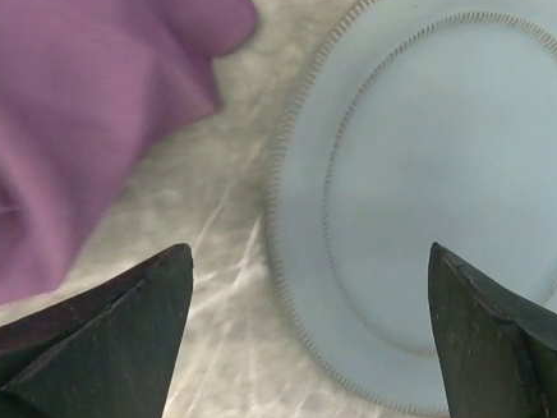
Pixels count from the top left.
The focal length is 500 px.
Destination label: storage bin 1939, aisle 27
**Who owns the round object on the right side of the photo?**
The photo does not show who owns it, so I cannot tell.

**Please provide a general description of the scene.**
A pale blue, plate-like item lies on a light, mottled surface, with a purple cloth at the upper left. Two dark gripper fingers extend into view from the lower corners.

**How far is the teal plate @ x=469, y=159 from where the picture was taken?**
Maybe 239 millimetres.

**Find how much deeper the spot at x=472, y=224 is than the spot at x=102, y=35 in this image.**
Estimated 111 millimetres.

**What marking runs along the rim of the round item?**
A band of short, closely spaced dark lines, resembling stitching, runs along the rim.

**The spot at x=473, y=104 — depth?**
Roughly 232 millimetres from the viewpoint.

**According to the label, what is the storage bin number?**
The storage bin number is 1939.

